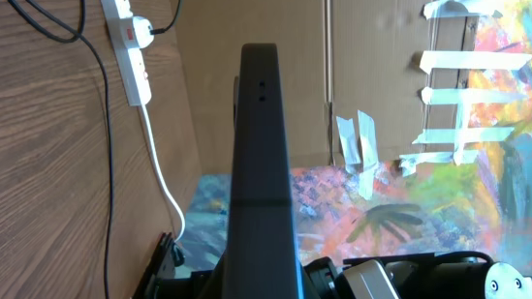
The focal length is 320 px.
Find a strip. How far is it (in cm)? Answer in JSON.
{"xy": [443, 59], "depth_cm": 94.0}
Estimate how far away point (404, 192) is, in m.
1.131
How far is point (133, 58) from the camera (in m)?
0.547
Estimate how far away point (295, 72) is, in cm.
94.9
